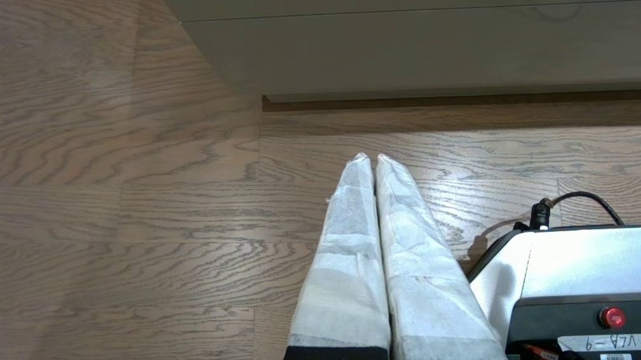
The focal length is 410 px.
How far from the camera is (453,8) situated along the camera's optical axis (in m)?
0.544

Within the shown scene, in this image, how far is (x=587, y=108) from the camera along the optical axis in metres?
0.850

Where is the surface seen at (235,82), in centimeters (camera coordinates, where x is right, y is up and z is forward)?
(-15.7, 18.0, 77.9)

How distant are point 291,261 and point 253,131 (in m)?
0.292

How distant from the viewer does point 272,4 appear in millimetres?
541

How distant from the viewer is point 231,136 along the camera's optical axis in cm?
91.2

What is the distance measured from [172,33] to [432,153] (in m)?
0.659

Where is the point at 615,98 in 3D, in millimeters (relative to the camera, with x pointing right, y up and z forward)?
(623, 173, 847)

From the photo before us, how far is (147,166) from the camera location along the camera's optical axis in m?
0.916

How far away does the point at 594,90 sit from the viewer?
0.831 m

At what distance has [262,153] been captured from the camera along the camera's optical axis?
89.6 centimetres

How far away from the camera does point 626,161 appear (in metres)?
0.816

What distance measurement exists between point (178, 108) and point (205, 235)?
29.4cm

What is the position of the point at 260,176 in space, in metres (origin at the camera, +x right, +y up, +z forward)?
(-0.126, 0.007, 0.885)

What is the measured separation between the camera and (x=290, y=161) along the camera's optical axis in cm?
88.6

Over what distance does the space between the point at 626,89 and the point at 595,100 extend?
0.056 metres

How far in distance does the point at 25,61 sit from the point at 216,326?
780mm

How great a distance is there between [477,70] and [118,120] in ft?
2.519
